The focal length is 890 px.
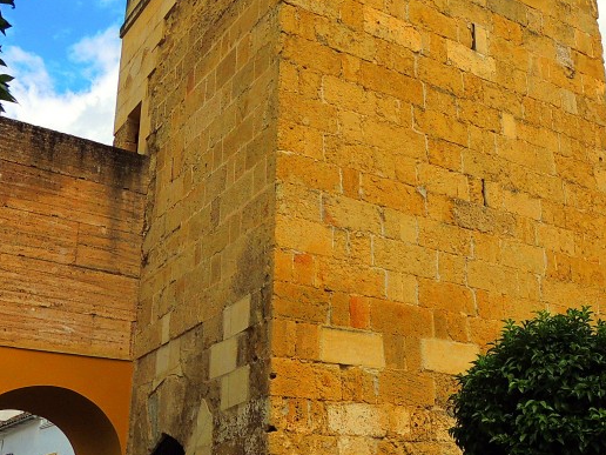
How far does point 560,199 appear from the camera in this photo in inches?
406

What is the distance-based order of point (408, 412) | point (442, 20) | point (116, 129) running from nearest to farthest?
point (408, 412) → point (442, 20) → point (116, 129)

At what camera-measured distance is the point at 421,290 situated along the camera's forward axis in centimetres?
877

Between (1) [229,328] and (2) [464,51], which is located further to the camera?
(2) [464,51]

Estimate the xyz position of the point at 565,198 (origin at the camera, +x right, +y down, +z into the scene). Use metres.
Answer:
(3.13, -0.35, 10.37)

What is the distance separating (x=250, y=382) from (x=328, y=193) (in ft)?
6.32

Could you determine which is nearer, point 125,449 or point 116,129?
point 125,449

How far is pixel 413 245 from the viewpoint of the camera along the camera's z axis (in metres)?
8.88

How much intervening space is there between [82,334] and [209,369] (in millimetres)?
2588

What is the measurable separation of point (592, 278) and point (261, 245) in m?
4.36

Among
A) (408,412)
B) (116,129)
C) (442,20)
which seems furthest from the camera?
(116,129)

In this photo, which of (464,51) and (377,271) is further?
(464,51)

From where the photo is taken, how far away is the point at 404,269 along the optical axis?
871 cm

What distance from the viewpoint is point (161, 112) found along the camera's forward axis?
11583 millimetres

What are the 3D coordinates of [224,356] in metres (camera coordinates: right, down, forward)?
(-0.73, 1.22, 8.48)

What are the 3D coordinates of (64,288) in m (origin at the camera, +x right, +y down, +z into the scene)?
(-2.80, 0.72, 10.82)

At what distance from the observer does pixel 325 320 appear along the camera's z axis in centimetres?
807

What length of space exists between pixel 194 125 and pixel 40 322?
2.88m

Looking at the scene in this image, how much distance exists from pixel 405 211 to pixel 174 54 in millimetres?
4213

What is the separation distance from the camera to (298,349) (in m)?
7.84

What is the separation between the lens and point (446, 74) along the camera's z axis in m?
9.83

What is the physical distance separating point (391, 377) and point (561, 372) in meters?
1.97

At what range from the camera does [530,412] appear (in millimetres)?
6579
